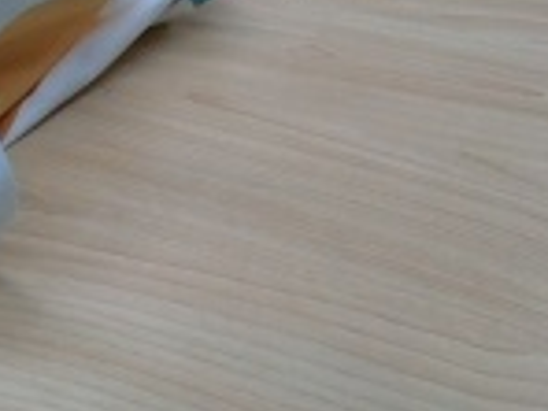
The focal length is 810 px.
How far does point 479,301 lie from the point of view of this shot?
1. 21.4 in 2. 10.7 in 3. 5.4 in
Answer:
2. 10.7 in
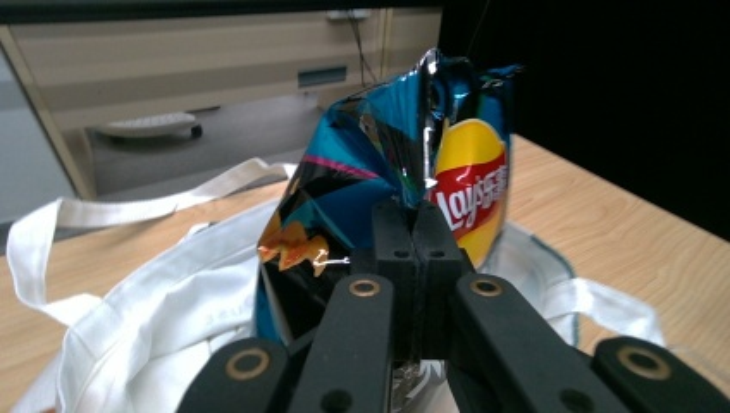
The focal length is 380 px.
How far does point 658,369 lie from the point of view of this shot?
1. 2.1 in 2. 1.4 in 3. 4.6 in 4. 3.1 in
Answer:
1. 2.1 in
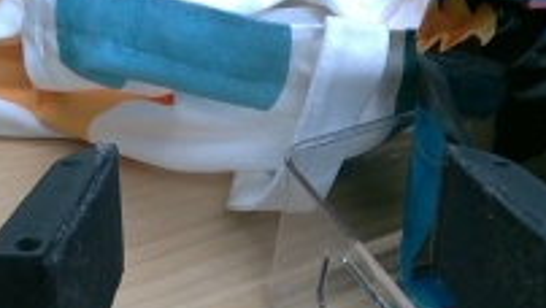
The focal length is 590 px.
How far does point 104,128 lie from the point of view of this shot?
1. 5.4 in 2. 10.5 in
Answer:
2. 10.5 in
